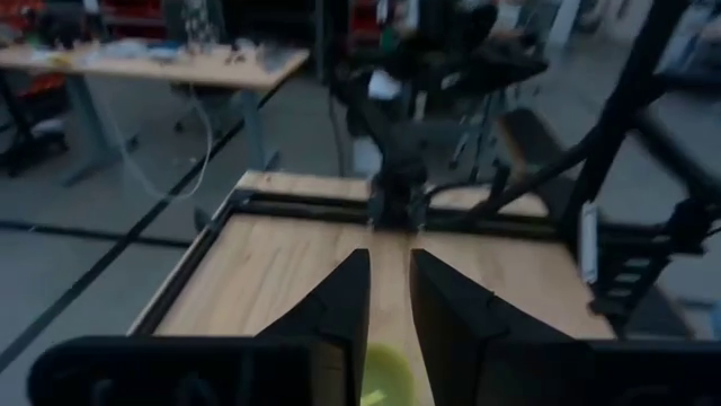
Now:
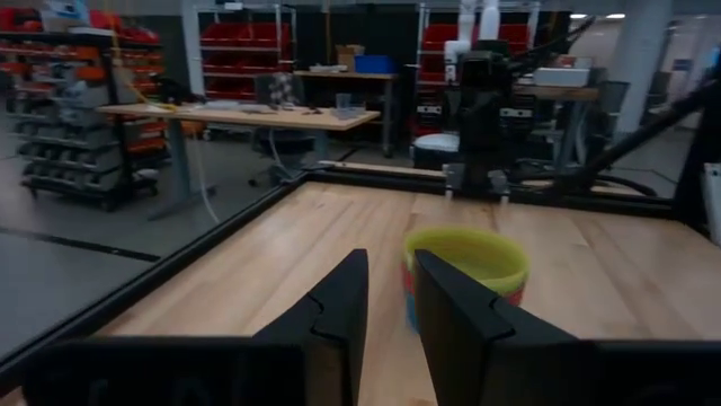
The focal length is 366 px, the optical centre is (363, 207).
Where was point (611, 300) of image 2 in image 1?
hidden
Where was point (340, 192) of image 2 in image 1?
[268, 229]
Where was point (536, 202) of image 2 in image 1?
[449, 228]
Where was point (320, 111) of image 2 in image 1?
[243, 55]
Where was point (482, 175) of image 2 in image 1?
[401, 208]
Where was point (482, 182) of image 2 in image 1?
[401, 213]
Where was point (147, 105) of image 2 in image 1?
[29, 51]
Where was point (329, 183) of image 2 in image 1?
[256, 215]
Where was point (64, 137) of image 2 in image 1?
out of view
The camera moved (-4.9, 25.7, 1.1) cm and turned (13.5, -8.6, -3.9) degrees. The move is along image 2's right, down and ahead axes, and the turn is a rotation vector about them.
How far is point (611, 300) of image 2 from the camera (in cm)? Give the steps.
In image 1: hidden, so can't triangulate
Depth ~ 41.6 cm
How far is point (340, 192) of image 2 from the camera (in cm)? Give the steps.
In image 1: (268, 229)
Lens distortion: small
Corrected for the turn = (268, 229) rotated by (-13.5, 8.6, 3.9) degrees = (318, 312)
Parallax in y = 312 - 192 = 120 px
Pixels from centre = 312 - 207 = 105 px
Depth = (focal length * move down - pixels from centre * move ahead) / parallax = (366 * 25.7 - 105 * 1.1) / 120 = (9406.2 - 115.5) / 120 = 9290.7 / 120 = 77.4 cm
